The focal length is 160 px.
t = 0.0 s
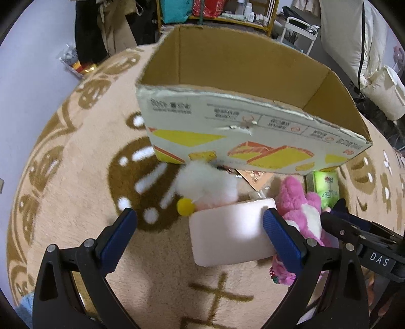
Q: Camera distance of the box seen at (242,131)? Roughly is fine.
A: about 11 cm
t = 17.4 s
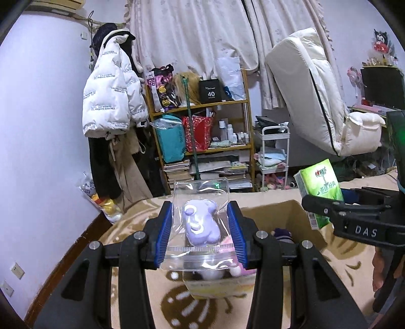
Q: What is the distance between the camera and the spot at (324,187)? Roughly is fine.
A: about 14 cm
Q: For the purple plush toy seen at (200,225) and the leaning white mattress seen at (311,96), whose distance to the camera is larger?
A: the leaning white mattress
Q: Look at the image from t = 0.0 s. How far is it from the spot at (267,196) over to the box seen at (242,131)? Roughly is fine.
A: about 10 cm
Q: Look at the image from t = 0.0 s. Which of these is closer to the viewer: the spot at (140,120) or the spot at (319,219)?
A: the spot at (319,219)
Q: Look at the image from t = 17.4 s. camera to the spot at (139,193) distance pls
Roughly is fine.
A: about 114 cm
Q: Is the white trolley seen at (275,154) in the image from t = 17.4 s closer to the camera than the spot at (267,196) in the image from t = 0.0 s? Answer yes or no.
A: no
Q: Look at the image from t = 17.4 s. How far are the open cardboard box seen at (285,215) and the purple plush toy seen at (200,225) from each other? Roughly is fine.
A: about 29 cm
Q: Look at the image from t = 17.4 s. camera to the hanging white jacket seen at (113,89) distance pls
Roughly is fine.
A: about 70 cm
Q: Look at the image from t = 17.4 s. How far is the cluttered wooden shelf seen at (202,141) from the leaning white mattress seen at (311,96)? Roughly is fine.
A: about 77 cm
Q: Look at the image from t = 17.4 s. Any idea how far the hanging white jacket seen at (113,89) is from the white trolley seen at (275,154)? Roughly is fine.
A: about 111 cm
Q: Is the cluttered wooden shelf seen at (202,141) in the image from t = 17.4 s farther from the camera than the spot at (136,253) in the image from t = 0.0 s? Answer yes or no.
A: yes
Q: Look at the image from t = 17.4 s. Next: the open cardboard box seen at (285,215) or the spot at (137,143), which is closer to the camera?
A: the open cardboard box seen at (285,215)
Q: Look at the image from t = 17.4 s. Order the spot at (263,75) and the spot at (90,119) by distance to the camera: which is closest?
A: the spot at (90,119)
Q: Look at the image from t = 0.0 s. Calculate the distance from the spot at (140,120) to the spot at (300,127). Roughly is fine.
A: about 20 cm
